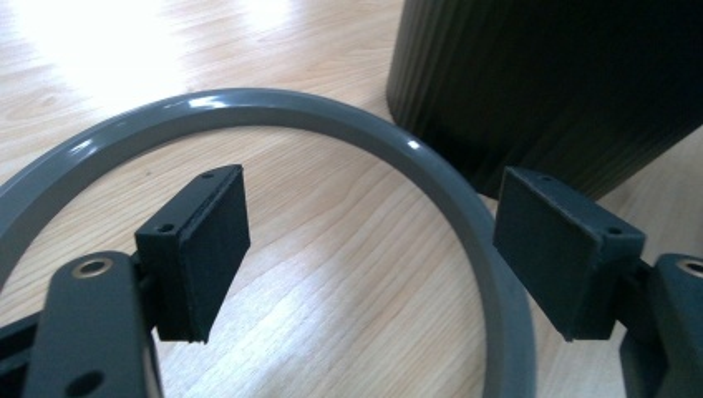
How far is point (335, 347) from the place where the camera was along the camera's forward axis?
0.17 m

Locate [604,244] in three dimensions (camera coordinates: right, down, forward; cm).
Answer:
(5.1, 0.9, 7.2)

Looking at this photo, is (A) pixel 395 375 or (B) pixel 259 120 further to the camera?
(B) pixel 259 120

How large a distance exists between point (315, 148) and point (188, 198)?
15.8cm

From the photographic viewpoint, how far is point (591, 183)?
0.721 feet

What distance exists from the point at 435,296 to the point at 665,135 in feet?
0.48

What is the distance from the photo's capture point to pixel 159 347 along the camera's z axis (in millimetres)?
154

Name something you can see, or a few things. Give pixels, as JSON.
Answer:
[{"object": "grey ring", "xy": [332, 116]}]

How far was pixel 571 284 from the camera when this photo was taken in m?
0.08

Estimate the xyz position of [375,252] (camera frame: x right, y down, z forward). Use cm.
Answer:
(1.3, 3.0, 20.0)

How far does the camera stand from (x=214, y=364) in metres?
0.15

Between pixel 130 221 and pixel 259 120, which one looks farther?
pixel 259 120

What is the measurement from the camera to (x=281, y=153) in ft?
0.77

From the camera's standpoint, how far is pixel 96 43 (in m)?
0.27

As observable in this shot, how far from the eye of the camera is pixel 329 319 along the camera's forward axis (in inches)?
6.84

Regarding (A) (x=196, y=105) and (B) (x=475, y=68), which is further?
(A) (x=196, y=105)

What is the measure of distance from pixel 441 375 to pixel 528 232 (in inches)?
3.99

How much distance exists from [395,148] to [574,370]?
6.11 inches
